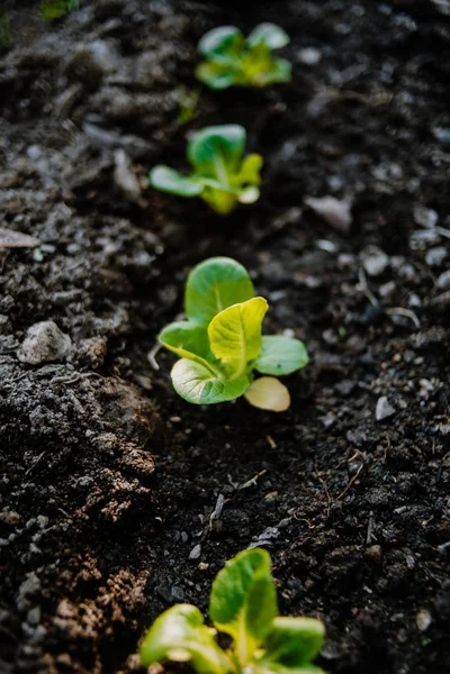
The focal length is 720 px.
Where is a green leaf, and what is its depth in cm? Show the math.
Pixel: (244, 601)
Endpoints: (242, 666), (248, 550)
Size in the image = √((248 − 242)² + (666 − 550)²) = 116 px
True size ≈ 3.7 cm
Depth = focal length × true size ÷ size in the image = 720 × 3.7 ÷ 116 = 23.0 cm
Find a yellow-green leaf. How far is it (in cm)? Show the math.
Pixel: (237, 335)
Endpoints: (226, 369), (253, 298)
Size in the image = √((253 − 226)² + (369 − 298)²) = 76 px
True size ≈ 3.0 cm
Depth = focal length × true size ÷ size in the image = 720 × 3.0 ÷ 76 = 28.4 cm
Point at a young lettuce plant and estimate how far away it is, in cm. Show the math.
Pixel: (228, 342)
Endpoints: (194, 267), (260, 408)
Size in the image = √((260 − 194)² + (408 − 267)²) = 156 px
True size ≈ 6.5 cm
Depth = focal length × true size ÷ size in the image = 720 × 6.5 ÷ 156 = 30.0 cm
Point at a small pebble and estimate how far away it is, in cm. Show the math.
Pixel: (44, 344)
Endpoints: (17, 354), (68, 336)
Size in the image = √((68 − 17)² + (354 − 336)²) = 54 px
True size ≈ 2.2 cm
Depth = focal length × true size ÷ size in the image = 720 × 2.2 ÷ 54 = 29.3 cm
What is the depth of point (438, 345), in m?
0.31
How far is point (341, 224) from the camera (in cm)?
36.5
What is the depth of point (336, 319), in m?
0.34
